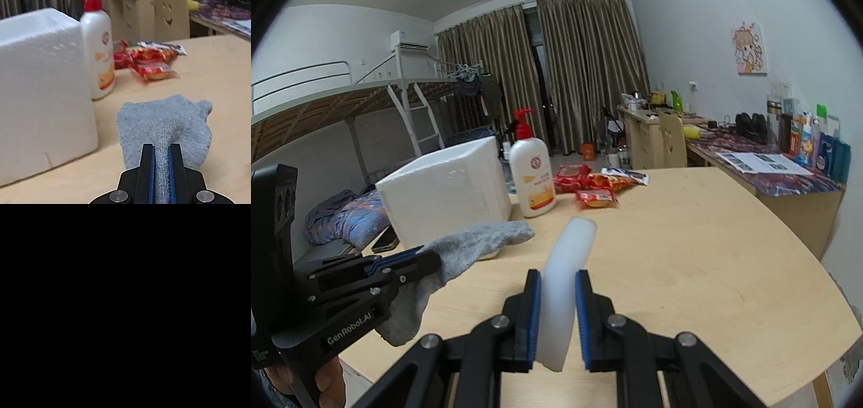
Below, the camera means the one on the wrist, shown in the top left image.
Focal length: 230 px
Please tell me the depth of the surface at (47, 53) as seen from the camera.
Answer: 20.6 centimetres.
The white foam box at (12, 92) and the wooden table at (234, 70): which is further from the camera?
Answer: The wooden table.
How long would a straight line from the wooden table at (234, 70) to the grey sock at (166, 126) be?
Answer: 39.2 centimetres.
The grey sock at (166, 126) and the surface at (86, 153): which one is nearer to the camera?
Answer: The grey sock at (166, 126).
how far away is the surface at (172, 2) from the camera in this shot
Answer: 98.9 centimetres.
